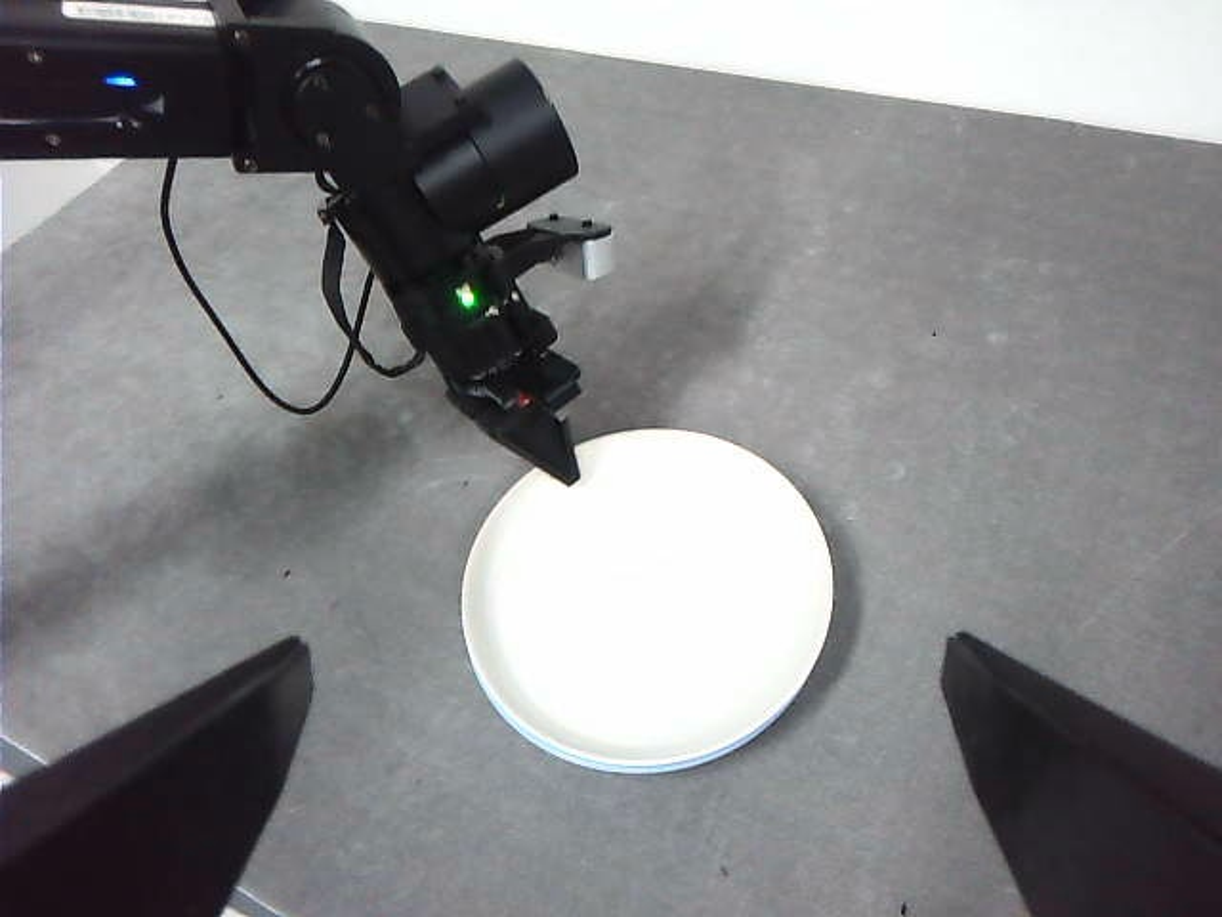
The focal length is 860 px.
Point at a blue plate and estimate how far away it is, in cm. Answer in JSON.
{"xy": [631, 763], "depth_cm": 42.5}
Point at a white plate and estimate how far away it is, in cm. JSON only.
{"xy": [650, 583], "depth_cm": 50.2}
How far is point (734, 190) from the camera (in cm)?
73.7
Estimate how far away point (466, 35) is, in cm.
95.0
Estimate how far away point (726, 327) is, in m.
0.635
